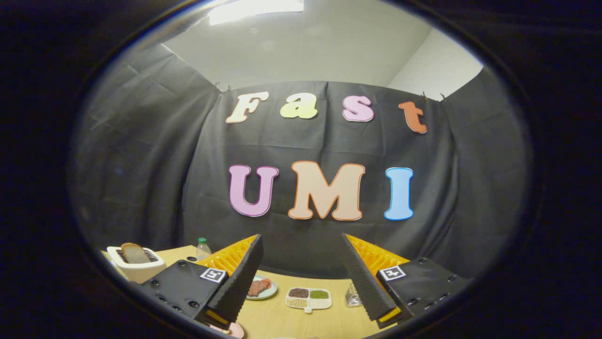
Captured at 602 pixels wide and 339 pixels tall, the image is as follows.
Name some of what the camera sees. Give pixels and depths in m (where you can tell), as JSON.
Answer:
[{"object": "green cap", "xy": [202, 240], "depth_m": 0.408}, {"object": "small clear glass container", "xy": [351, 296]}, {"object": "white toaster", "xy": [137, 266]}, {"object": "pale round plate", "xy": [260, 287], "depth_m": 0.411}, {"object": "white divided tray", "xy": [309, 299]}, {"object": "wooden table", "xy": [277, 318]}]

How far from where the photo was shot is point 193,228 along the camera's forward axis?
28.35 inches

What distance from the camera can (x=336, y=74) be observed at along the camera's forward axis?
5.398 ft

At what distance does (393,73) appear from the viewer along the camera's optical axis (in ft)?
4.748

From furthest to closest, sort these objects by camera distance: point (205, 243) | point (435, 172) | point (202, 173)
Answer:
point (202, 173)
point (435, 172)
point (205, 243)

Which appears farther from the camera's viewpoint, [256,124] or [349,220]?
[256,124]

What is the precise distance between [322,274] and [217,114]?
4.536ft

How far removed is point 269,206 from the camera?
75.3cm

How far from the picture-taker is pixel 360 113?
2.773 ft

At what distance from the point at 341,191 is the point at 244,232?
56.6 centimetres

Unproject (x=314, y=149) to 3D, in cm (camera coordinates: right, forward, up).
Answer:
(4.8, 80.2, 15.5)

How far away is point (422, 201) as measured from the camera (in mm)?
651

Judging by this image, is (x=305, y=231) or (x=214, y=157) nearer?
(x=305, y=231)

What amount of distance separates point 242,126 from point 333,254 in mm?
1004

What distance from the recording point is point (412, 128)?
0.766 m

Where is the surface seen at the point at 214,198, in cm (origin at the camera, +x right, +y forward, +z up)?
(-53.5, 78.5, -15.7)

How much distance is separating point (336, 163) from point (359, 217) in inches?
12.90

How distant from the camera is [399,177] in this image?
2.309 feet
